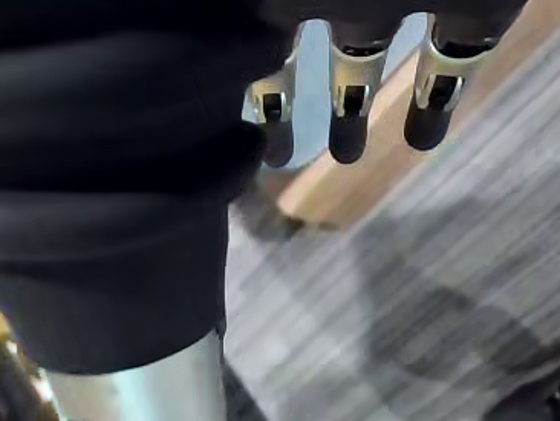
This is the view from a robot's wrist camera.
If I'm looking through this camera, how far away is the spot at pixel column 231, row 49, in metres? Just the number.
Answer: 0.063
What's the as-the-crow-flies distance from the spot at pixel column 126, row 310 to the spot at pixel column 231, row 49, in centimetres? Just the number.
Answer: 3.8
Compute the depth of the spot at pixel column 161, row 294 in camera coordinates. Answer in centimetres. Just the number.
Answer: 6.6
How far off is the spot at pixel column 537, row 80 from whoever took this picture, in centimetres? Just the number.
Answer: 53.9
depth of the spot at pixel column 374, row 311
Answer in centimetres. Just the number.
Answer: 59.1
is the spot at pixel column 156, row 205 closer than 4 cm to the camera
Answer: Nope.
